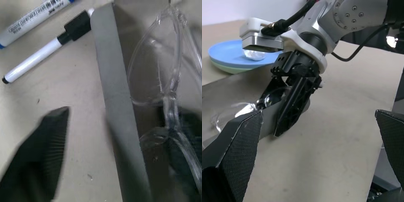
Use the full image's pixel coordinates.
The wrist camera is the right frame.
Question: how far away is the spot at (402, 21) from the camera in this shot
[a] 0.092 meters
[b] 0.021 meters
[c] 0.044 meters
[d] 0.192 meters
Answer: [d] 0.192 meters

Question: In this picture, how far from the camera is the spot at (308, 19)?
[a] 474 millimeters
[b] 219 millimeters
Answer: [b] 219 millimeters

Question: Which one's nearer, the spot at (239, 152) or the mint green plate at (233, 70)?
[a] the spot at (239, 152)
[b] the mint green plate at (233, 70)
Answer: [a] the spot at (239, 152)

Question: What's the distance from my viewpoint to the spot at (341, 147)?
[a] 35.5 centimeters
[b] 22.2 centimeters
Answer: [b] 22.2 centimeters

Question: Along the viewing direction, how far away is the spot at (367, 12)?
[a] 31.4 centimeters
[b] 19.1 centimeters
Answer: [b] 19.1 centimeters

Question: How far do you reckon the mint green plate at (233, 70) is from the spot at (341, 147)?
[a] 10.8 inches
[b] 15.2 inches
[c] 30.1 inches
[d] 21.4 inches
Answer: [a] 10.8 inches

